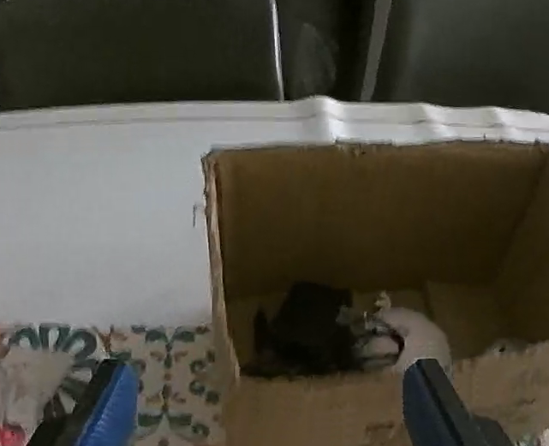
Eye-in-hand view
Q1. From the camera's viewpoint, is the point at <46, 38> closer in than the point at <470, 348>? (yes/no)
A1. no

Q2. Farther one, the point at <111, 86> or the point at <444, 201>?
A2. point at <111, 86>

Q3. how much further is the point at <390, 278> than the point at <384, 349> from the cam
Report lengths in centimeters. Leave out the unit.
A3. 6.3

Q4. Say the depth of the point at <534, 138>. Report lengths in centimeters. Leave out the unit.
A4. 58.2

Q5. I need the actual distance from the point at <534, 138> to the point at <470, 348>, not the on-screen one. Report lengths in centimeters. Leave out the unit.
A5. 33.6

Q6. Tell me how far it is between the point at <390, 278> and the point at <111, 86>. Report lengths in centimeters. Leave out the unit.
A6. 41.9

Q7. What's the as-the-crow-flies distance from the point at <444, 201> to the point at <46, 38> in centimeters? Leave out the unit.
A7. 51.7

